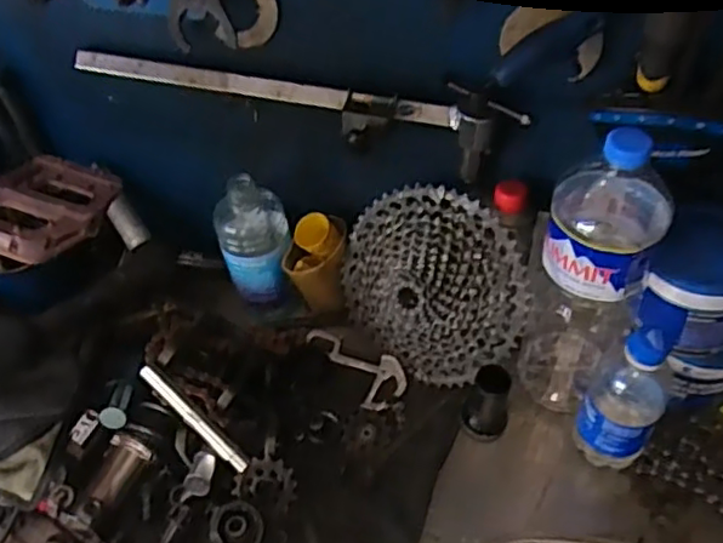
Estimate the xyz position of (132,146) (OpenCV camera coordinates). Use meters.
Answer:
(-0.242, -0.133, 0.753)

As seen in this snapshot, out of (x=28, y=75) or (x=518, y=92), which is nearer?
(x=518, y=92)

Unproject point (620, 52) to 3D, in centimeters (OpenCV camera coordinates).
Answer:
(19.7, -16.6, 54.2)

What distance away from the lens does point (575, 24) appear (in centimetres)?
51.9

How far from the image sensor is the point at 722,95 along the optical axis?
513mm

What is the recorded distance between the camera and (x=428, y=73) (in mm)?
610

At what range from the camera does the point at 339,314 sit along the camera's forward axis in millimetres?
786

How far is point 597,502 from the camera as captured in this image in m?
0.645

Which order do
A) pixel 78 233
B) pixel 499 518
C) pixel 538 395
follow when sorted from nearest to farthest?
pixel 78 233 < pixel 499 518 < pixel 538 395

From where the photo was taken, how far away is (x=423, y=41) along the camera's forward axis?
59.8 cm

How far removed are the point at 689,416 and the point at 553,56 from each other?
1.199 feet

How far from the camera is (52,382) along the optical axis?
0.632 metres

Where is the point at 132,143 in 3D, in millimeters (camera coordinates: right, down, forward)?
(-240, -135, 750)

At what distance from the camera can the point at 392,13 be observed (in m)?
0.591

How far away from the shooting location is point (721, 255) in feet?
1.938

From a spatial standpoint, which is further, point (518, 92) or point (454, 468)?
point (454, 468)

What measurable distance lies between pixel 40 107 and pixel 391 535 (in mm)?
564

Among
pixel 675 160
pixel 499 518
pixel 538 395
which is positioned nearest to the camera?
pixel 675 160

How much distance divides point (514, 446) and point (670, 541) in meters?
0.151

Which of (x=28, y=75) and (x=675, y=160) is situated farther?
(x=28, y=75)

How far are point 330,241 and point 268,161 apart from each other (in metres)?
0.103

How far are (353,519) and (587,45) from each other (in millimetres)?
441

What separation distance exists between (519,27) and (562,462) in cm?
39.2
